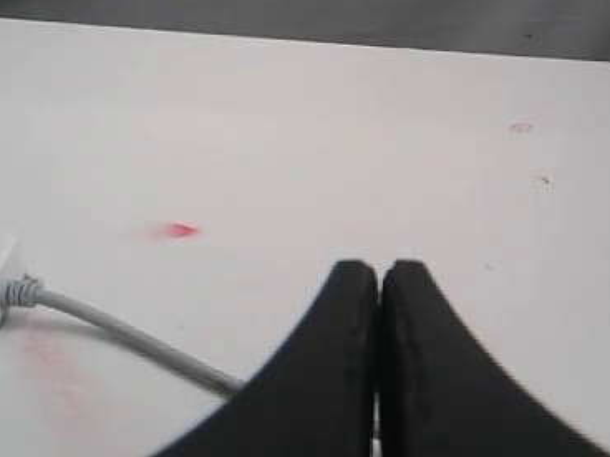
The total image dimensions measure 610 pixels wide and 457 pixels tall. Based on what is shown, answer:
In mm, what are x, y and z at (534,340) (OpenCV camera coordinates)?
(114, 55, 407)

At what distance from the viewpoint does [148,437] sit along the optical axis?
1.192ft

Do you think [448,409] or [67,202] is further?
[67,202]

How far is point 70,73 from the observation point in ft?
2.136

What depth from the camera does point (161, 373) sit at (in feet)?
1.287

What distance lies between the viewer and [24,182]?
523 mm

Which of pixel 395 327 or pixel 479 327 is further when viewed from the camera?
pixel 479 327

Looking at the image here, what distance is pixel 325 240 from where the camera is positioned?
47.3 cm

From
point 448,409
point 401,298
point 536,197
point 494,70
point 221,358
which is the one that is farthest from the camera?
point 494,70

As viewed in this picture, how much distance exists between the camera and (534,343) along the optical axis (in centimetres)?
40.5

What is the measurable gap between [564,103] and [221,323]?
338mm

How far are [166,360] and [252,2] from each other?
0.678m

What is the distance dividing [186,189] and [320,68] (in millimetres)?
199

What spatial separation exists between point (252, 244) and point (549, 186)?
19.5 centimetres

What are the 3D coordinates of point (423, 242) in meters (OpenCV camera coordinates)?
(0.068, 0.008, 0.471)

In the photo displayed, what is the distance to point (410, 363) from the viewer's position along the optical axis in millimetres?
88

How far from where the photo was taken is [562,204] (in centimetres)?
50.1

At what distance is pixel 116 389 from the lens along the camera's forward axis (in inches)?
15.15

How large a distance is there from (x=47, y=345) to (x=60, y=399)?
0.036 m

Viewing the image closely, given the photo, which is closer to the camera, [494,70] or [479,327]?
[479,327]

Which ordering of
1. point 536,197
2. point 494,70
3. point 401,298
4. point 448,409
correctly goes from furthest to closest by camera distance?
point 494,70 → point 536,197 → point 401,298 → point 448,409

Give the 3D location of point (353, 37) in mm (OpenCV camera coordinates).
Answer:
(61, -241, 1010)

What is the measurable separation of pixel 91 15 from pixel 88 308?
2.234ft
